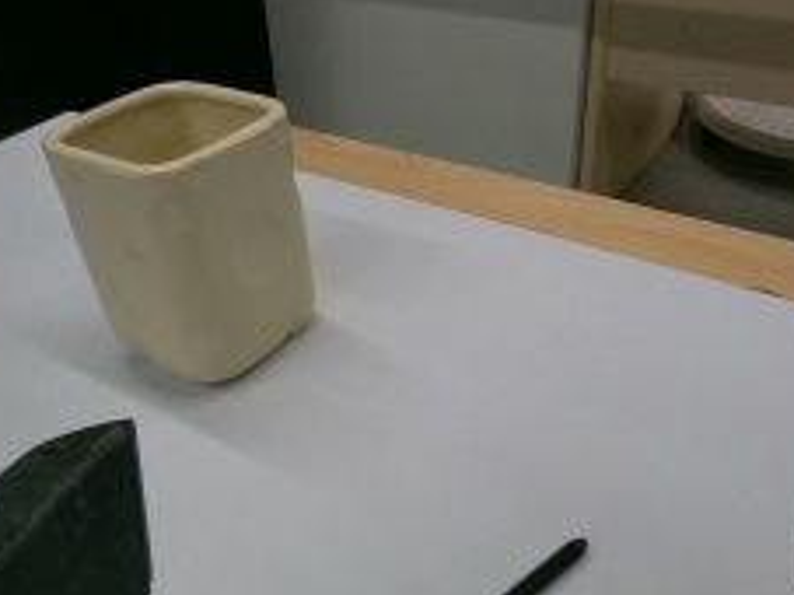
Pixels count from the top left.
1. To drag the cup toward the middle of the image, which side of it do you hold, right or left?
right
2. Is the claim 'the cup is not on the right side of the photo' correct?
yes
